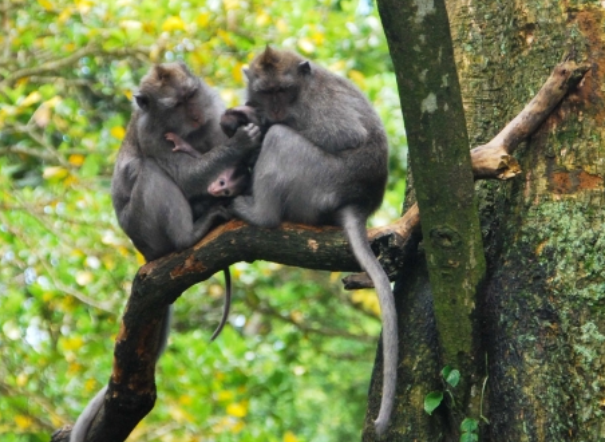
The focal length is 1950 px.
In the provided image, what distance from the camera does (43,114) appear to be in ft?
42.0

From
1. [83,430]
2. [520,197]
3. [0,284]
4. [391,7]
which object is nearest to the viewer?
[391,7]

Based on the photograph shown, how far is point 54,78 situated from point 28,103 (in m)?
2.56

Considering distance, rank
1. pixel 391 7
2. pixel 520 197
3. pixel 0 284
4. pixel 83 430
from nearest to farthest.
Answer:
1. pixel 391 7
2. pixel 520 197
3. pixel 83 430
4. pixel 0 284

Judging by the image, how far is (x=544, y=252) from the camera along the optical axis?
20.4 ft

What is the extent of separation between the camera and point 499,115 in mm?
7280

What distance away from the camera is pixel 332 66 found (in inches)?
546

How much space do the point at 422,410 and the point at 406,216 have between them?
0.77 m

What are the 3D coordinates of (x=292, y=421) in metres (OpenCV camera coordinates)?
(-0.10, 1.98, 19.34)

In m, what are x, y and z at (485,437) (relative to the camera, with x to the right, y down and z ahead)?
(0.59, 0.70, 6.32)

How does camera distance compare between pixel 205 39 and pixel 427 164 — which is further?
pixel 205 39

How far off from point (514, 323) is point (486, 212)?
3.00ft

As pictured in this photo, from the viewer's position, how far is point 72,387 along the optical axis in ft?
41.0

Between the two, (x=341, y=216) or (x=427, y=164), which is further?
(x=341, y=216)

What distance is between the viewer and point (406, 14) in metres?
5.55

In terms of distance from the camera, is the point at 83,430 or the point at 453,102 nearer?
the point at 453,102

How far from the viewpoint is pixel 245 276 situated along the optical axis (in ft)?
49.8

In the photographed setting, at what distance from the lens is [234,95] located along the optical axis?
12.7m

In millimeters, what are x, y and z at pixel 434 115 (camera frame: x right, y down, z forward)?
(393, -313, 5828)

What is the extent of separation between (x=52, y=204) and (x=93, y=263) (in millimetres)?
551

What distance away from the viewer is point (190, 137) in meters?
9.33

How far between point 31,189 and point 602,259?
8.56m

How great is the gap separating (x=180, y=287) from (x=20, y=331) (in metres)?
4.49
